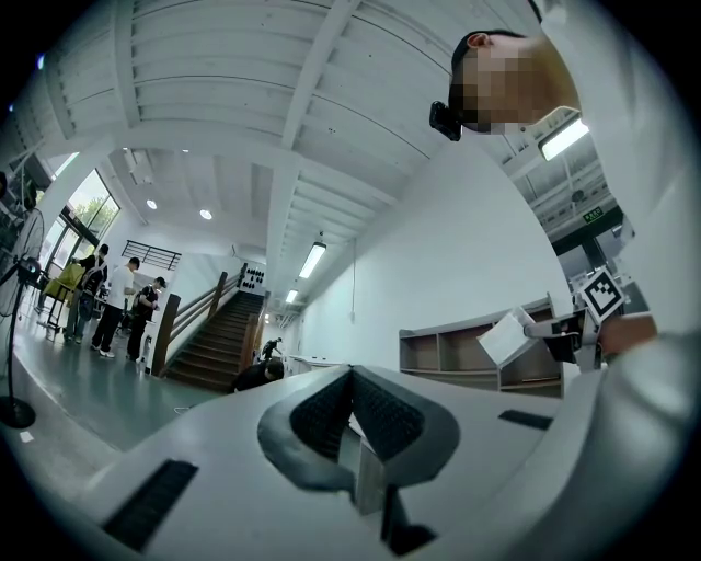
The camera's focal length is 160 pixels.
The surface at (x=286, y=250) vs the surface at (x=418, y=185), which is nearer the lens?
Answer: The surface at (x=418, y=185).
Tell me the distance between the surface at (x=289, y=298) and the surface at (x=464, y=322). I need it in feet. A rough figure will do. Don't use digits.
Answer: Fifteen feet.
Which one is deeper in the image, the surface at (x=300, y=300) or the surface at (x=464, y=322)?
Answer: The surface at (x=300, y=300).
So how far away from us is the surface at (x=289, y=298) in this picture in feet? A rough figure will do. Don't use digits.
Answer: Fifteen feet.
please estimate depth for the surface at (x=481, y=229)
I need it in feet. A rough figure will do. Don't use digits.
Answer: Three feet.
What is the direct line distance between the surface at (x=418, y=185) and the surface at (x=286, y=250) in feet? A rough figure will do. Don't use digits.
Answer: Eight feet.
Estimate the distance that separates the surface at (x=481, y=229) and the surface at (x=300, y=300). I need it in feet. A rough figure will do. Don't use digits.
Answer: Seventeen feet.
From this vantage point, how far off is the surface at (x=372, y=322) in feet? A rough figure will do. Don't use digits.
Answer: Five feet.
